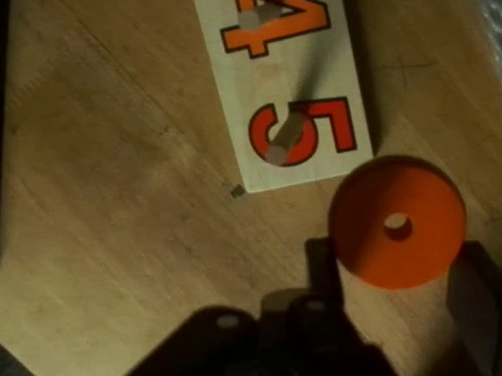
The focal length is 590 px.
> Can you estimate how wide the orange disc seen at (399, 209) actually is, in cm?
3.6
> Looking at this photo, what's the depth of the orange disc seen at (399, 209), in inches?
6.1
